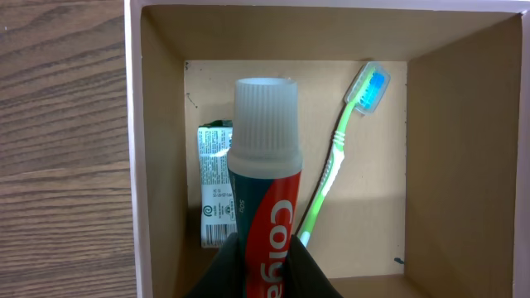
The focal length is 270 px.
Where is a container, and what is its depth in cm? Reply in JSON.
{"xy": [426, 206], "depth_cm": 20.2}
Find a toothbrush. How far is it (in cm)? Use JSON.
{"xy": [365, 93], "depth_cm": 21.4}
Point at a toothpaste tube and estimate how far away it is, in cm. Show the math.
Location: (263, 153)
Edge pixels: (232, 187), (297, 187)
Span in pixels = 297 - 232 = 65 px
Physical span ≈ 1.7 cm
Distance = focal length × physical span / span in pixels = 270 × 1.7 / 65 = 7.1 cm
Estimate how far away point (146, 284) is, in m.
0.116
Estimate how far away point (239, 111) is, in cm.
6.6
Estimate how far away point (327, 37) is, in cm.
16.1
